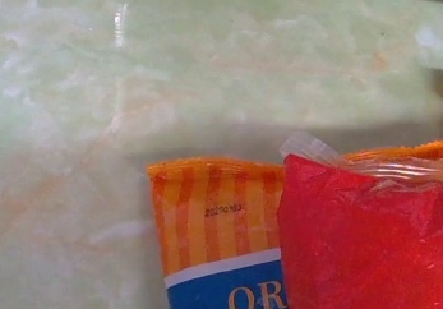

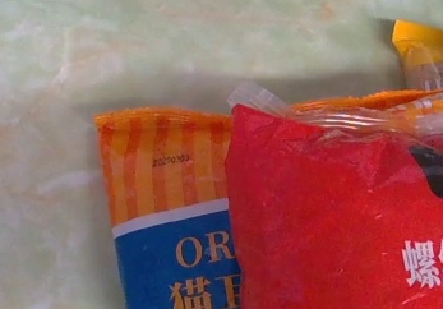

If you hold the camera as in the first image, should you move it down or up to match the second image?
down
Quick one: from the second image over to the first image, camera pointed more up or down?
up
